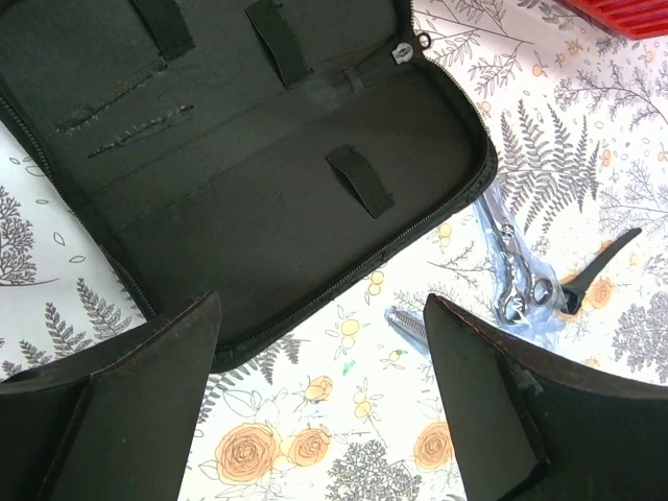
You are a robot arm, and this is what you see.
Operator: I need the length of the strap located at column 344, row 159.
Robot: 0.04 metres
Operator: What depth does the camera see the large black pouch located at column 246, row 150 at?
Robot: 0.21 metres
